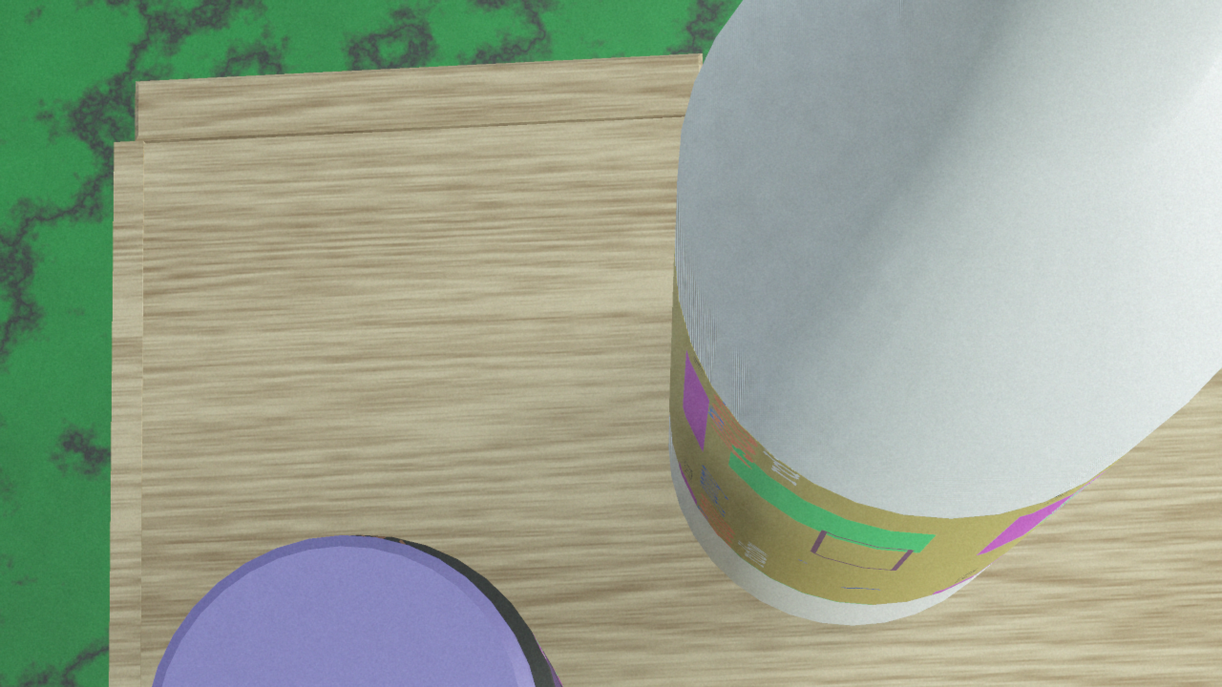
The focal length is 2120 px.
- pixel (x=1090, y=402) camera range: 24.8 centimeters
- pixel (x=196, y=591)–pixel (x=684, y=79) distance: 15.3 centimeters
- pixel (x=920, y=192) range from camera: 22.3 centimeters
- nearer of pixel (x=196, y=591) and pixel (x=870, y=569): pixel (x=870, y=569)
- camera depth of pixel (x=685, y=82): 46.7 centimeters
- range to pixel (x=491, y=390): 45.2 centimeters
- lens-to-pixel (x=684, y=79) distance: 46.7 centimeters
